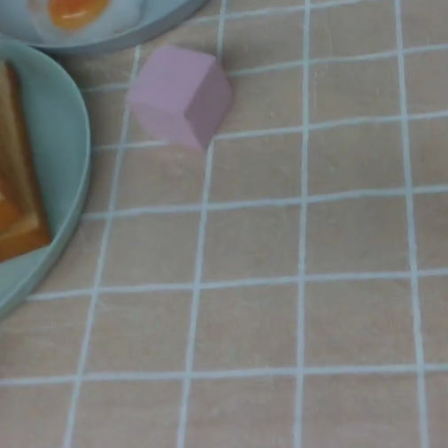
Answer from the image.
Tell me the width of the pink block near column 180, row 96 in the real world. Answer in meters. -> I'd put it at 0.047 m.
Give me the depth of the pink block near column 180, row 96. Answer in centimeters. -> Estimated at 37.7 cm.
